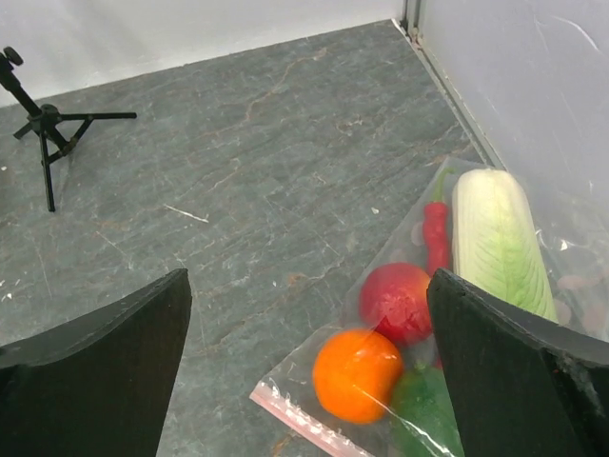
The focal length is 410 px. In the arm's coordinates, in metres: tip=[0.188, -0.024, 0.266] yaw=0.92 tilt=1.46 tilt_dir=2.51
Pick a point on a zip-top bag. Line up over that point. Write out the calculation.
Zip-top bag: pixel (597, 276)
Spot straight below the gripper: (340, 391)
Offset right in the picture ≈ 0.250 m
Offset up in the picture ≈ 0.111 m
Picture right, in the arm's axes = (cos(yaw), sin(yaw)) = (cos(0.92), sin(0.92)) = (0.606, 0.796)
Picture up, in the arm's axes = (-sin(yaw), cos(yaw)) = (-0.796, 0.606)
Move = offset right × picture right + offset up × picture up = 0.250 × (0.606, 0.796) + 0.111 × (-0.796, 0.606) = (0.063, 0.266) m
Target = tip + move = (0.188, -0.024) + (0.063, 0.266) = (0.251, 0.242) m
Length of the move = √(0.063² + 0.266²) = 0.273 m
Lined up already (within 0.02 m)? 0.273 ≥ 0.02, so no
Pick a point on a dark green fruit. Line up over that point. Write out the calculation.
Dark green fruit: pixel (425, 409)
Spot straight below the gripper: (340, 391)
Offset right in the picture ≈ 0.060 m
Offset up in the picture ≈ -0.017 m
Picture right, in the arm's axes = (cos(yaw), sin(yaw)) = (cos(0.92), sin(0.92)) = (0.606, 0.796)
Picture up, in the arm's axes = (-sin(yaw), cos(yaw)) = (-0.796, 0.606)
Move = offset right × picture right + offset up × picture up = 0.060 × (0.606, 0.796) + (-0.017) × (-0.796, 0.606) = (0.050, 0.037) m
Target = tip + move = (0.188, -0.024) + (0.050, 0.037) = (0.238, 0.013) m
Length of the move = √(0.050² + 0.037²) = 0.062 m
Lined up already (within 0.02 m)? 0.062 ≥ 0.02, so no
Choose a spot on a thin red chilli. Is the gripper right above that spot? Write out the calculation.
Thin red chilli: pixel (436, 228)
Spot straight below the gripper: (340, 391)
Offset right in the picture ≈ 0.100 m
Offset up in the picture ≈ 0.161 m
Picture right, in the arm's axes = (cos(yaw), sin(yaw)) = (cos(0.92), sin(0.92)) = (0.606, 0.796)
Picture up, in the arm's axes = (-sin(yaw), cos(yaw)) = (-0.796, 0.606)
Move = offset right × picture right + offset up × picture up = 0.100 × (0.606, 0.796) + 0.161 × (-0.796, 0.606) = (-0.068, 0.177) m
Target = tip + move = (0.188, -0.024) + (-0.068, 0.177) = (0.120, 0.153) m
Length of the move = √((-0.068)² + 0.177²) = 0.190 m
Lined up (within 0.02 m)? 0.190 ≥ 0.02, so no
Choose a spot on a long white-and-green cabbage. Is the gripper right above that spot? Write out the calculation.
Long white-and-green cabbage: pixel (499, 243)
Spot straight below the gripper: (340, 391)
Offset right in the picture ≈ 0.143 m
Offset up in the picture ≈ 0.119 m
Picture right, in the arm's axes = (cos(yaw), sin(yaw)) = (cos(0.92), sin(0.92)) = (0.606, 0.796)
Picture up, in the arm's axes = (-sin(yaw), cos(yaw)) = (-0.796, 0.606)
Move = offset right × picture right + offset up × picture up = 0.143 × (0.606, 0.796) + 0.119 × (-0.796, 0.606) = (-0.008, 0.186) m
Target = tip + move = (0.188, -0.024) + (-0.008, 0.186) = (0.180, 0.162) m
Length of the move = √((-0.008)² + 0.186²) = 0.186 m
Lined up (within 0.02 m)? 0.186 ≥ 0.02, so no
